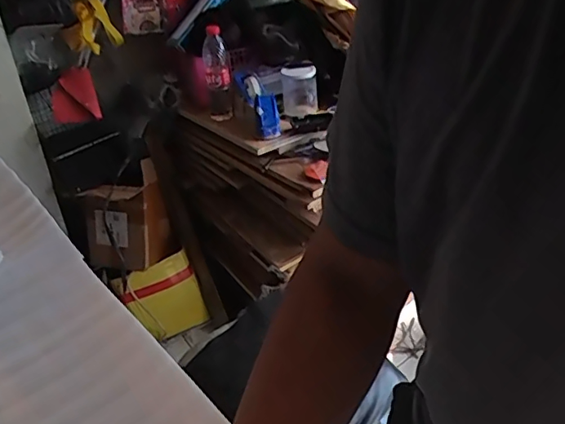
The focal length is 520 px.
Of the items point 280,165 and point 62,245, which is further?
point 280,165

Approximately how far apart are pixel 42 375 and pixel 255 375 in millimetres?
329

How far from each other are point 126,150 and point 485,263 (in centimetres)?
134.0

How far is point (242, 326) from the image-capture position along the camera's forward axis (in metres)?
1.022

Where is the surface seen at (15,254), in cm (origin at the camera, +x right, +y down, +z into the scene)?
(-35.8, 5.7, 69.4)

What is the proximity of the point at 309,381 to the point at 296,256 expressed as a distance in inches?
35.23

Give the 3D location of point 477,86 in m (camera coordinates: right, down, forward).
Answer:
(0.081, -0.053, 0.216)

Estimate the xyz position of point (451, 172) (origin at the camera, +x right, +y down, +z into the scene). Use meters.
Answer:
(0.079, -0.019, 0.243)

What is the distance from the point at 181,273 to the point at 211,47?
699 mm

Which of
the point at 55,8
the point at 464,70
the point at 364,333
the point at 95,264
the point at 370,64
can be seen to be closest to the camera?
the point at 464,70

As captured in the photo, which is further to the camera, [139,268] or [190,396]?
[139,268]

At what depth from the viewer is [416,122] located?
0.256m

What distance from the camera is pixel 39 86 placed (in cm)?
129.0

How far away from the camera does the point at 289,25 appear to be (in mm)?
1306

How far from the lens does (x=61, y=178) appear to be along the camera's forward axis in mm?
1286

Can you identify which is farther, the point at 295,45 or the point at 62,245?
the point at 295,45

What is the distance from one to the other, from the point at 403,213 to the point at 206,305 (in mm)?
1452

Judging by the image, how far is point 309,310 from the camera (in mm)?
404

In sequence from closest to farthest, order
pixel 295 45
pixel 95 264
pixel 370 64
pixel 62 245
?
pixel 370 64
pixel 62 245
pixel 295 45
pixel 95 264

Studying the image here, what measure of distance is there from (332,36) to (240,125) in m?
0.318

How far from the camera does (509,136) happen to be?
0.687ft

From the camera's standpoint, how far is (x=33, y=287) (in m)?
0.687

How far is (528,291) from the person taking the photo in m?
0.223
